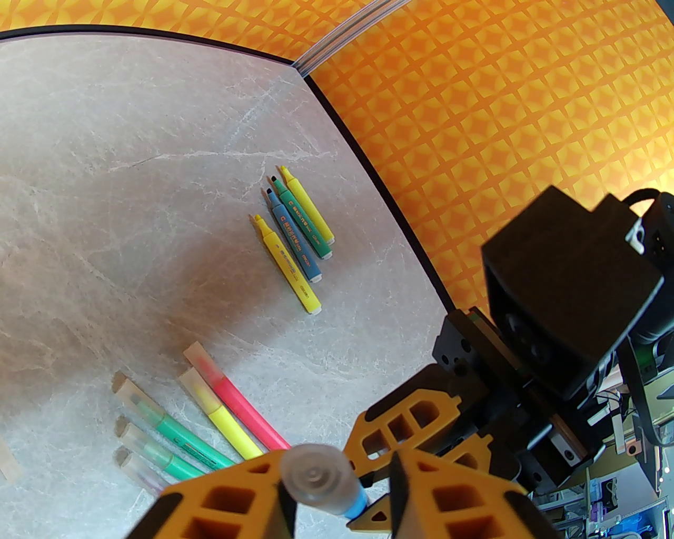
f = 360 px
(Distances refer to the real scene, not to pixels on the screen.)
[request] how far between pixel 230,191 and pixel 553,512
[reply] about 3.842 meters
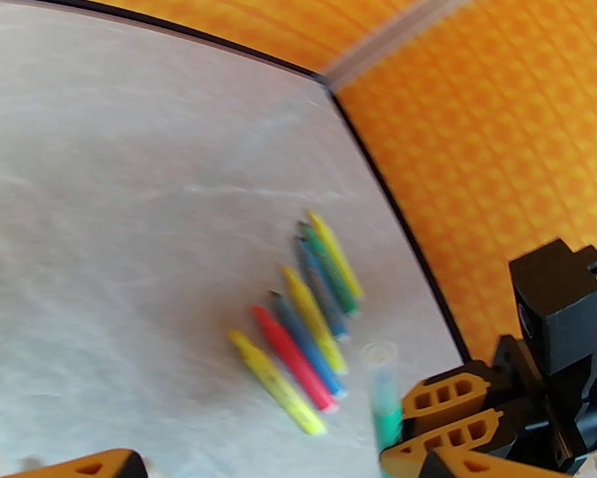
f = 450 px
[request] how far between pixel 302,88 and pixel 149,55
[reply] about 0.345 meters
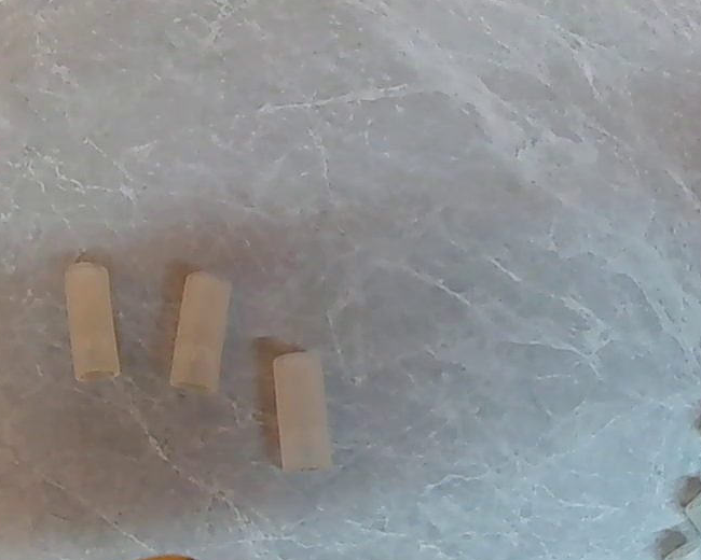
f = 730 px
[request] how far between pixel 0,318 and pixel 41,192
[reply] about 0.048 meters
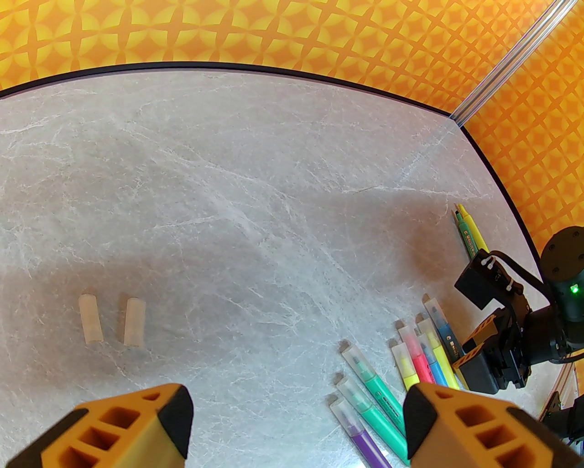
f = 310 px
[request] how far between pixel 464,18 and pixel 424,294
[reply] about 0.570 meters
